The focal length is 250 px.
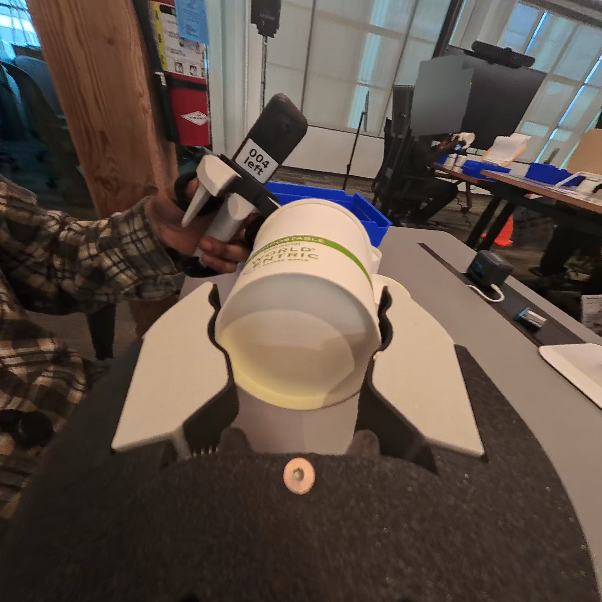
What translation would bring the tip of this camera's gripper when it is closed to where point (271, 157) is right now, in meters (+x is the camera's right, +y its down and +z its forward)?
(-0.032, -0.148, 0.133)

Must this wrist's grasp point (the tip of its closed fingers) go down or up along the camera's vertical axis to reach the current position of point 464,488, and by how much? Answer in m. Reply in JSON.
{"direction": "down", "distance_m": 0.047}

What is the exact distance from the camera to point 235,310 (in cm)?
9.0

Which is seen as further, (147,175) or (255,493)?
(147,175)

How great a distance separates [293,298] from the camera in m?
0.086

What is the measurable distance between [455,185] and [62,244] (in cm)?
283.9

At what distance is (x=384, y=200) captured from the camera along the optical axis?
1438 millimetres

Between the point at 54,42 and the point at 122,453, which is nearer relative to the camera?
the point at 122,453

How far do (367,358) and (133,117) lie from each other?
2.419 ft

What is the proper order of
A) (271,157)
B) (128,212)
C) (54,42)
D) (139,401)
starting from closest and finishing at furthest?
(139,401) < (271,157) < (128,212) < (54,42)

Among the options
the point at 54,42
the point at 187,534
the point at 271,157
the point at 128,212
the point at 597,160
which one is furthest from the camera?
the point at 597,160

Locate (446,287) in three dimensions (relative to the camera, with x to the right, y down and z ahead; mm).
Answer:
(310, -30, 540)

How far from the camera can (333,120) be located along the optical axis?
447.3cm

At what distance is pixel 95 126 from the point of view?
1.815 ft

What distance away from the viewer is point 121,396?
0.221 feet

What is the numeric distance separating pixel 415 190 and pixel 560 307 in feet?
5.054

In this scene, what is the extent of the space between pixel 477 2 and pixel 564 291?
455.9 centimetres

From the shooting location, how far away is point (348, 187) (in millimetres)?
4399

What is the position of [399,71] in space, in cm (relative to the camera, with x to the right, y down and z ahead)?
(164.5, -384.3, 422.7)

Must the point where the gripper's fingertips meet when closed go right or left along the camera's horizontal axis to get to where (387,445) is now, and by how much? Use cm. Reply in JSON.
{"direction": "right", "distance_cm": 2.4}

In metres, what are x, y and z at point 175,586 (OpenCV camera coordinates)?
(-0.018, 0.042, 0.037)

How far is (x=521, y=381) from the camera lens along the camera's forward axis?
357mm

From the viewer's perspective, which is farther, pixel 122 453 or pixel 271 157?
pixel 271 157

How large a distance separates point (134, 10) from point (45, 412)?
2.286ft

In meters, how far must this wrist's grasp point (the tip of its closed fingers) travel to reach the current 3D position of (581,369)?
0.513

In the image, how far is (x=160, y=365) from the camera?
7.6cm
